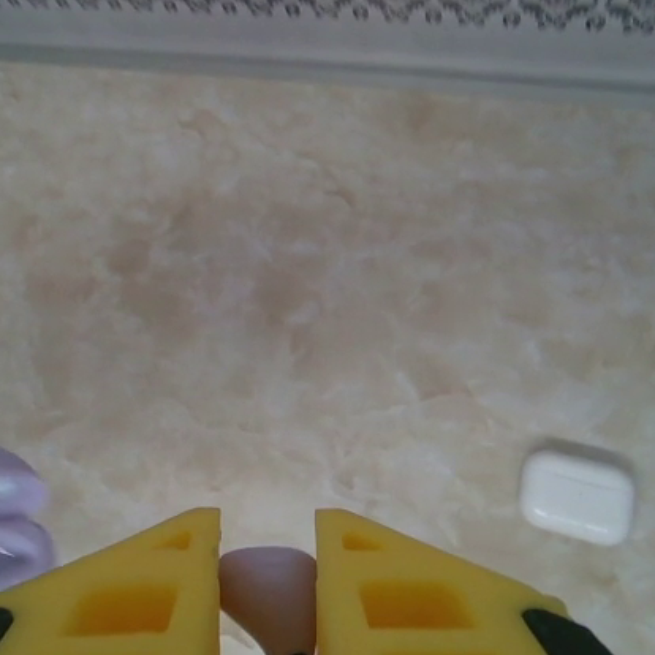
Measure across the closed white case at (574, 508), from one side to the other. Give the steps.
Real span ~ 4.4 cm
Opposite edges: (568, 535), (586, 460)
Apparent span = sqrt((586 - 568)**2 + (535 - 460)**2) = 77 px
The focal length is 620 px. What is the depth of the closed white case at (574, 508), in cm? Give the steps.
Distance = focal length * real span / apparent span = 620 * 4.4 / 77 = 35.4 cm
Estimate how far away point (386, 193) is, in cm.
48.5
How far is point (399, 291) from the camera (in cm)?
44.7
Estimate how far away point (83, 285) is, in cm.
50.7
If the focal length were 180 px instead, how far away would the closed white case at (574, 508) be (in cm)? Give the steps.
Distance = focal length * real span / apparent span = 180 * 4.4 / 77 = 10.3 cm
